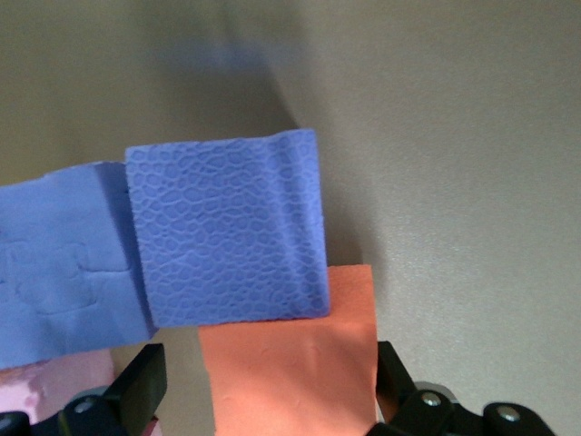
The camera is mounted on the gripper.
The pink block at (x=37, y=390) vs. the orange block at (x=297, y=377) — which is nearer the gripper?
(A) the orange block (B) the pink block
Answer: (A)
